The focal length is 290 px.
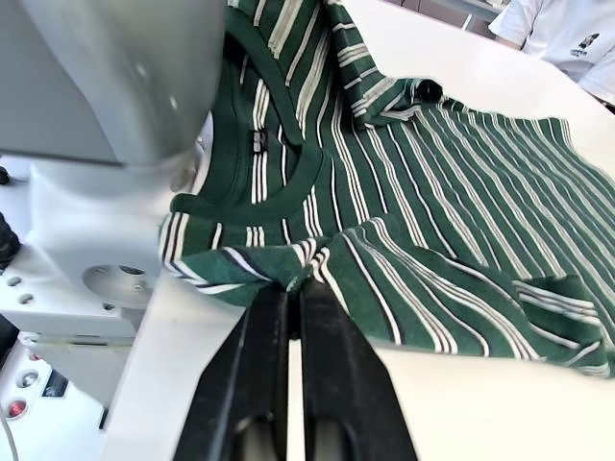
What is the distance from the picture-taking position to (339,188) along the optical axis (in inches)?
8.03

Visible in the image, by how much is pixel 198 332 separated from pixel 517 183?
307 millimetres

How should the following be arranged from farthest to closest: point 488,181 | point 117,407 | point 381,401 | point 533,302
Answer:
point 488,181 > point 533,302 > point 117,407 > point 381,401

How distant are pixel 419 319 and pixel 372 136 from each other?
0.585 feet

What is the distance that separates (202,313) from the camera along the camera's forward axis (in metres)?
0.13

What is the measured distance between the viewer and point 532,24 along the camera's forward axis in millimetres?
902

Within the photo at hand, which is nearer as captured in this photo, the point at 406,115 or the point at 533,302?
the point at 533,302

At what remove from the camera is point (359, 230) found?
0.590 ft

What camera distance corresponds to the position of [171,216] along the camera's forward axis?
0.456ft

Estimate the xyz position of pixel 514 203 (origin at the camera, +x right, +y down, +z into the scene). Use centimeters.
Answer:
(18.2, -4.0, 25.4)

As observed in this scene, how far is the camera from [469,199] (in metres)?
0.24

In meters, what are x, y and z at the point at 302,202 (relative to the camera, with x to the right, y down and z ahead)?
(-0.002, -0.030, 0.186)

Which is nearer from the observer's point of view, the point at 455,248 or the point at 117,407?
the point at 117,407

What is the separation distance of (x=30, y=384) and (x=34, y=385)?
0.01 meters

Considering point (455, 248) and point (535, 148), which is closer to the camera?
point (455, 248)

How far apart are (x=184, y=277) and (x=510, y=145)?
0.37 m

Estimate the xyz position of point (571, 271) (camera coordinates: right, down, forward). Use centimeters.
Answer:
(21.0, 1.8, 22.9)

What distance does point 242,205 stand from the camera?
0.17 m

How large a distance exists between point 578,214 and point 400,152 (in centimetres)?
18.5

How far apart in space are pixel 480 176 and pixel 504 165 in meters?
0.05

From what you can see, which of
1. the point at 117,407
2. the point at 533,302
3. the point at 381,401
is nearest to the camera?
the point at 381,401

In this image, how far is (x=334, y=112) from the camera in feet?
0.90

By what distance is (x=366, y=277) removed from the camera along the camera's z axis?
15.1cm
